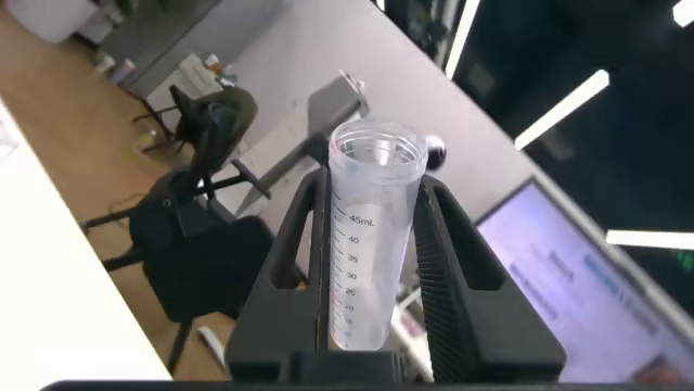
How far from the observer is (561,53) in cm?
313.3

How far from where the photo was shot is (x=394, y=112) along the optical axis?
10.071 feet

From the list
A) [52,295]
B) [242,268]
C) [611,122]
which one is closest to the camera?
[52,295]

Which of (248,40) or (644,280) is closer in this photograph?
(644,280)

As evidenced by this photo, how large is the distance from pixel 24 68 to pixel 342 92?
1.749 meters

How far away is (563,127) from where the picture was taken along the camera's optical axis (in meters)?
3.560

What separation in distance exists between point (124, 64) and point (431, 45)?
2.745 meters

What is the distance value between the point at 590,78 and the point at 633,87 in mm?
336

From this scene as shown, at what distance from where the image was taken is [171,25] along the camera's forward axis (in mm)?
2869

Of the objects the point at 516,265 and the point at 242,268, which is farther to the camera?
the point at 516,265

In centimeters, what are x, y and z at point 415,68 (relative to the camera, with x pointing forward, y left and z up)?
(305.7, -62.0, 113.1)

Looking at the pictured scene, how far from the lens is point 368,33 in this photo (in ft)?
10.590

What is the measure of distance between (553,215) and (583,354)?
37.43 inches

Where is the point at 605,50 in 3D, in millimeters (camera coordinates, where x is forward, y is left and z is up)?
(2900, -2174, 1235)

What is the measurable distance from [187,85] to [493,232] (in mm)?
2726

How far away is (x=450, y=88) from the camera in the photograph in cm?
294.8

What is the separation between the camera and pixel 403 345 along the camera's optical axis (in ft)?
4.336

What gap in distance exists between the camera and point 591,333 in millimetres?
2363

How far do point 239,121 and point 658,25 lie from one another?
10.482 feet

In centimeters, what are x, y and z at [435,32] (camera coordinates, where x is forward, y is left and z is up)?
(349.3, -90.5, 166.3)

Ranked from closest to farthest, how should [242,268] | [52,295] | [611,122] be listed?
[52,295], [242,268], [611,122]

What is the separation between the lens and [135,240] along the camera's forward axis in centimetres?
95.3

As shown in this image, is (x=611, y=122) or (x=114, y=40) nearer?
(x=114, y=40)
